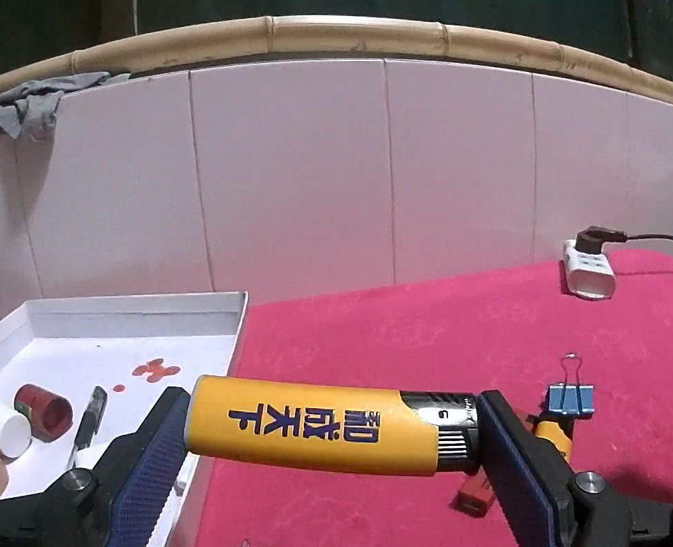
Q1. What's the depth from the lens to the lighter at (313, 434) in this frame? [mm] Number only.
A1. 101

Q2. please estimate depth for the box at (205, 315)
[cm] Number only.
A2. 37.3

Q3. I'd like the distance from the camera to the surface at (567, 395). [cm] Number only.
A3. 23.9

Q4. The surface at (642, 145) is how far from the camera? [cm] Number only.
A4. 51.3

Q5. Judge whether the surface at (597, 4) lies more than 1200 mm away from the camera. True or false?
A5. False

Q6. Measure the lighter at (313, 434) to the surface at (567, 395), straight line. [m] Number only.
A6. 0.211

